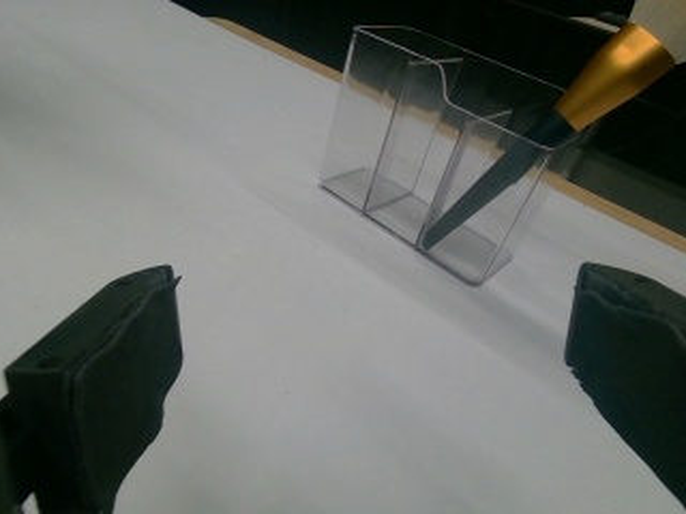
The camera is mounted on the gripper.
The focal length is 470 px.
Guess how far the spot at column 35, row 448 is from the lens. Round it.
=> 2 in
How far into the scene is the organizer at pixel column 431, row 150, counting from the camera? Round it.
=> 10 in
Say the depth of the brush at pixel column 569, row 112. Round it.
=> 9 in
Which is farther out, the spot at column 378, row 386 or the spot at column 292, row 429?
=> the spot at column 378, row 386
the spot at column 82, row 168 vs the spot at column 577, row 422, which is further away
=> the spot at column 82, row 168
From where the camera stands, is the spot at column 194, row 127 or the spot at column 294, row 213 closer?
=> the spot at column 294, row 213
Find the distance between the brush at pixel column 569, row 112 and the organizer at pixel column 431, row 150. Round it.
=> 3 in
